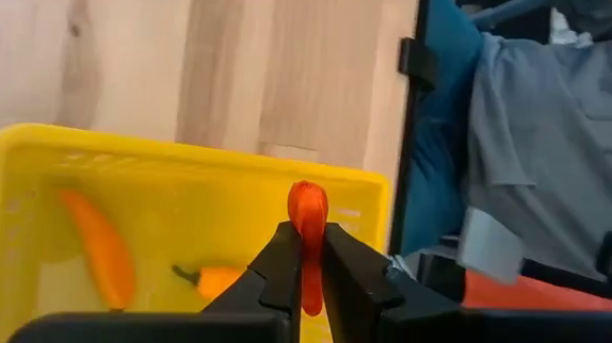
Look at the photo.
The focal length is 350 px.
- If I'm looking through this camera, how far away is the yellow basket?
a. 0.164 m
b. 0.244 m
c. 0.365 m
d. 0.546 m
- a
- Before I go further, how long is the carrot @ column 108, row 256?
a. 0.030 m
b. 0.050 m
- b
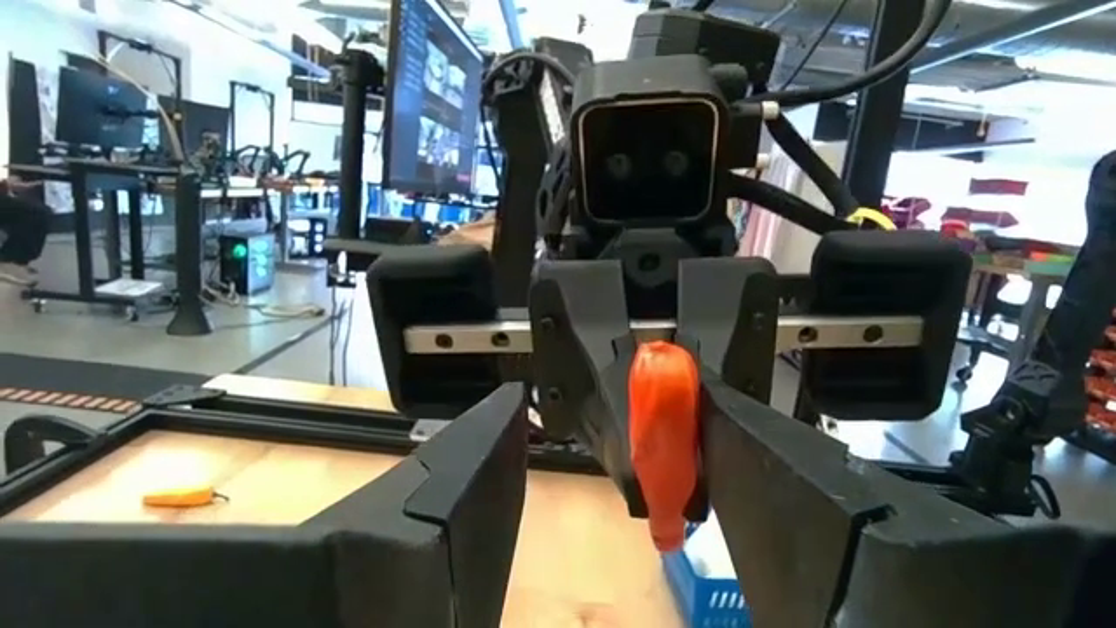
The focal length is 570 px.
- If I'm looking through this camera, how far away is the orange pepper @ column 665, row 377?
a. 0.063 m
b. 0.040 m
c. 0.158 m
d. 0.100 m
- d
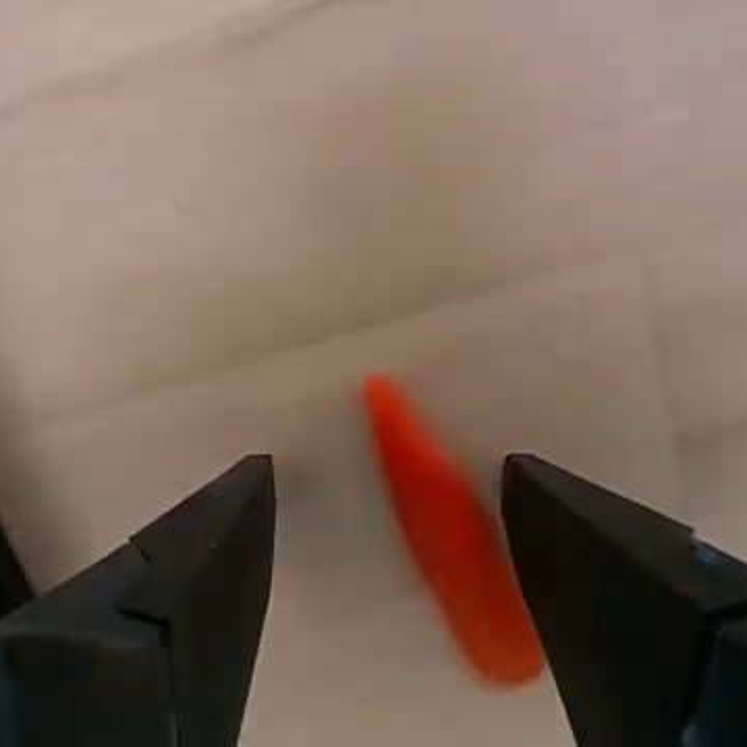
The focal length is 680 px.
- If I'm looking through this camera, how far away is the carrot?
a. 0.076 m
b. 0.159 m
c. 0.052 m
d. 0.110 m
- d
